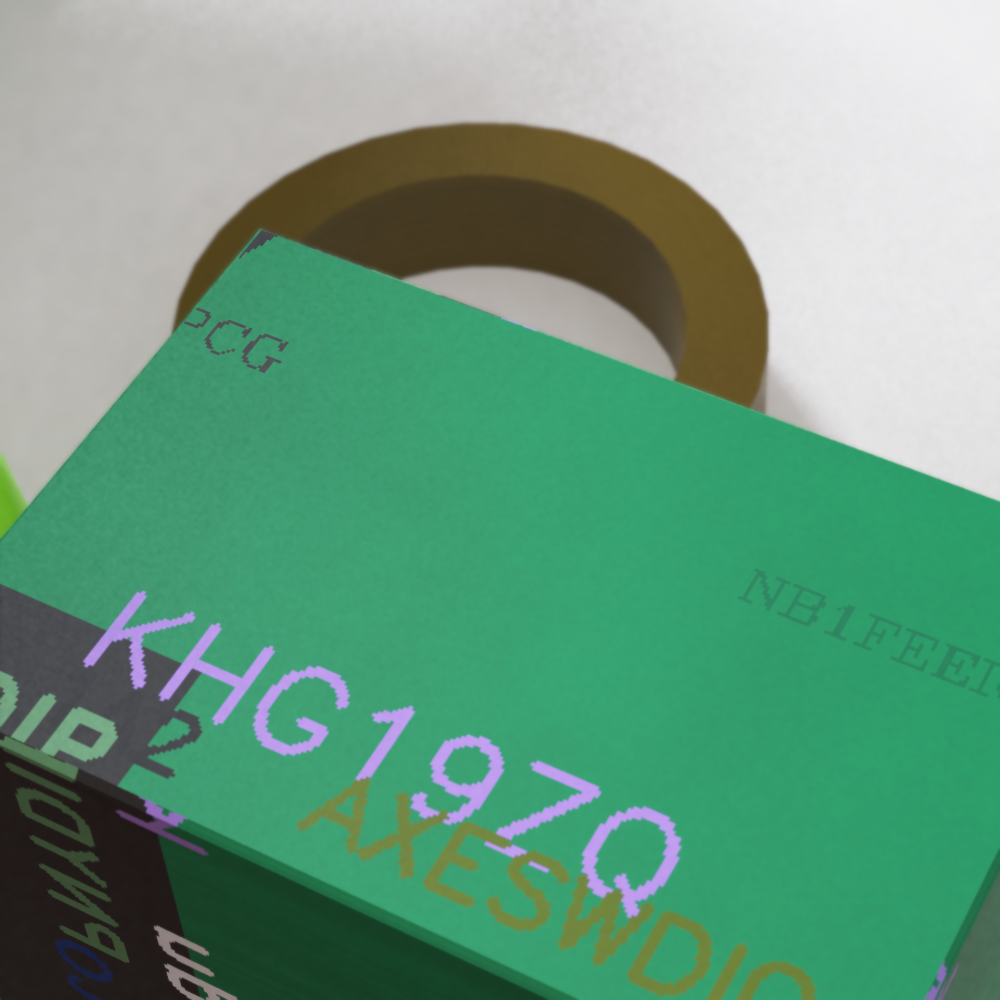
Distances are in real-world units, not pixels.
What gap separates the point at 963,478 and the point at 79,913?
240 millimetres

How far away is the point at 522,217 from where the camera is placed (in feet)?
1.605

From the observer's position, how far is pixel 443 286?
19.61 inches

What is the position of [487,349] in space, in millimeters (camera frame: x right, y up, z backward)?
(-1, 15, -270)

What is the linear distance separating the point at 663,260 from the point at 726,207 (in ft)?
0.150

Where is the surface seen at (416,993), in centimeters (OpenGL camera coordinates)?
(-0.7, -4.4, -23.5)

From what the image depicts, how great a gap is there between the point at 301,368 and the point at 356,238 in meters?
0.219

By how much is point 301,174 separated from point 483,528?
0.241 meters

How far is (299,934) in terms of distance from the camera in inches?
9.40

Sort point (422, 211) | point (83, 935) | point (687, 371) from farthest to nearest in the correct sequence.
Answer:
point (422, 211)
point (687, 371)
point (83, 935)

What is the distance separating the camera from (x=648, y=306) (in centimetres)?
48.4

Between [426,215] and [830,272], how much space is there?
7.7 cm

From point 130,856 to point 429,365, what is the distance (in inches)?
2.34

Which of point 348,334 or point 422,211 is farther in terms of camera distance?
point 422,211

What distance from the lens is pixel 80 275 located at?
1.654ft

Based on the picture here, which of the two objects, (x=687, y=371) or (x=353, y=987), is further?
(x=687, y=371)

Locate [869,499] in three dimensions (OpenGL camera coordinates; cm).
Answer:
(3.6, 0.0, -25.5)

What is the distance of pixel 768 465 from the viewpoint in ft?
0.848

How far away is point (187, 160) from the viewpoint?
0.523 metres

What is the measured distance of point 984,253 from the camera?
0.498 m

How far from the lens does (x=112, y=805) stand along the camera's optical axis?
239 mm

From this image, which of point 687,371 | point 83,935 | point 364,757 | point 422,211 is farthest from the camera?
point 422,211

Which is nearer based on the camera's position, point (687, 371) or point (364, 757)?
point (364, 757)
